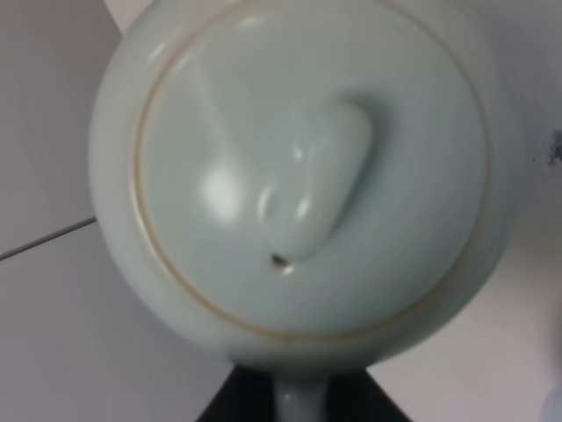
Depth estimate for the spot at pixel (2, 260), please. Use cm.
40.8
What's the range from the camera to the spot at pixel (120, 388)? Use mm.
445
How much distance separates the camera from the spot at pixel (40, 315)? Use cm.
41.8
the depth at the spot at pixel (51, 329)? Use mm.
421
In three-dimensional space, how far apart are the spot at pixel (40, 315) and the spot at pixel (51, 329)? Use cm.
1.4
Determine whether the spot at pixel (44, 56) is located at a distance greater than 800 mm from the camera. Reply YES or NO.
NO
